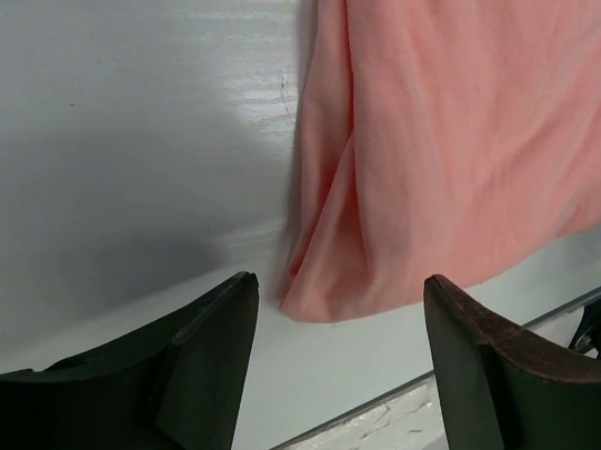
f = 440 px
Moving forward 20 centimeters along where it's aimed, does the hand stay short of the soft salmon-pink cloth t-shirt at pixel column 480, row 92?

No

Which way should the end effector shift to line up with the soft salmon-pink cloth t-shirt, left or right?

Right

